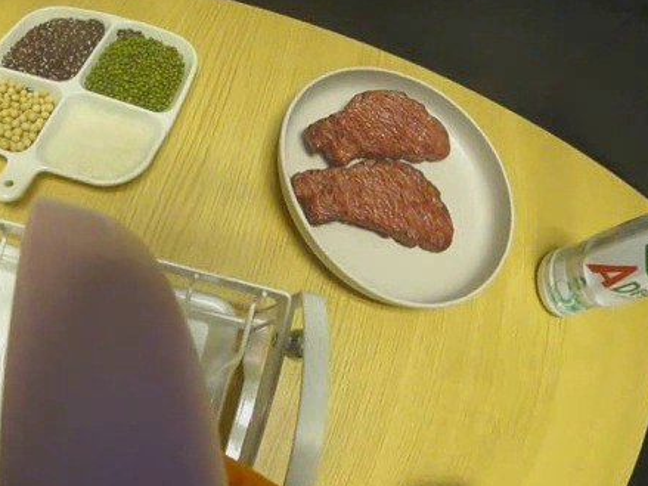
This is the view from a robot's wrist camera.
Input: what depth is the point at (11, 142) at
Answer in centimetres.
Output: 27.1 centimetres
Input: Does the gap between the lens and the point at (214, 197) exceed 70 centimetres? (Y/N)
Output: N
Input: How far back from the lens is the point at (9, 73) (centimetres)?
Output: 28.2 centimetres
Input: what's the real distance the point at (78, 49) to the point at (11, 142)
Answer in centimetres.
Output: 10.8 centimetres
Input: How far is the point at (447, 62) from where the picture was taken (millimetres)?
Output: 472 millimetres
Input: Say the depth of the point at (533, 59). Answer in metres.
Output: 0.443 metres
